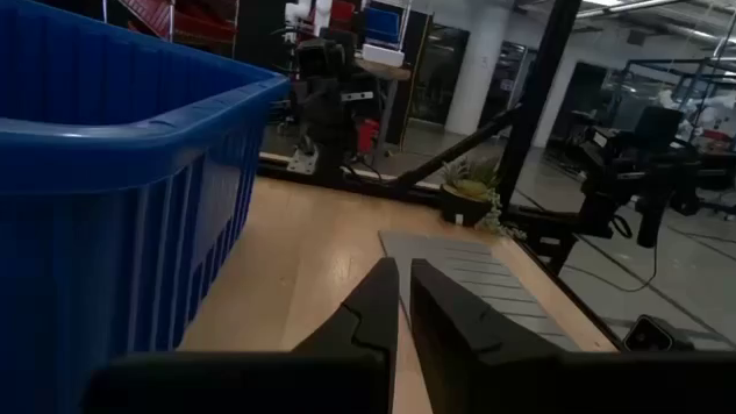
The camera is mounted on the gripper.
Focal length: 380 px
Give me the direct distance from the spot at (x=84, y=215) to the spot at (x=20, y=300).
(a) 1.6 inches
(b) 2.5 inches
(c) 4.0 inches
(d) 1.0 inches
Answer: a
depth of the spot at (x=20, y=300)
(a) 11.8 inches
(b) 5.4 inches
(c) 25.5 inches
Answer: b
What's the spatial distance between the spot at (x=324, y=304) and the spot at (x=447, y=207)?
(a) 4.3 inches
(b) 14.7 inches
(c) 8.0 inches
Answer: b
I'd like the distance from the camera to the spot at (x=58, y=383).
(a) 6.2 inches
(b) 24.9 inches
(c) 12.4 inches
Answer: a
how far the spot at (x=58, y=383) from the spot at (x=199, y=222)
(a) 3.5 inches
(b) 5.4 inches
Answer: b
